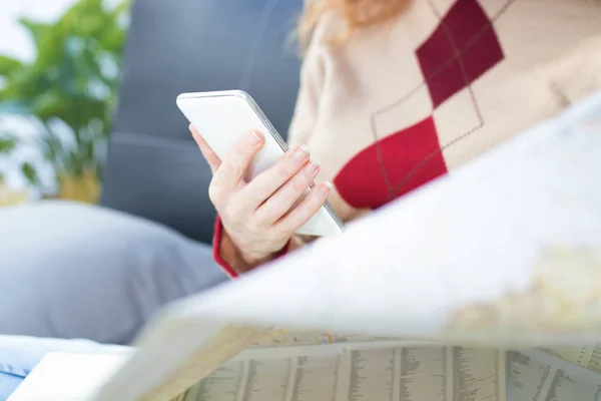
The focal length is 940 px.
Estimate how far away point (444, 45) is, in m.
0.74
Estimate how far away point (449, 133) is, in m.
0.71
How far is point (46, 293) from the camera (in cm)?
81.2
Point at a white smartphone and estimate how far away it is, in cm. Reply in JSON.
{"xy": [237, 122], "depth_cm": 60.5}
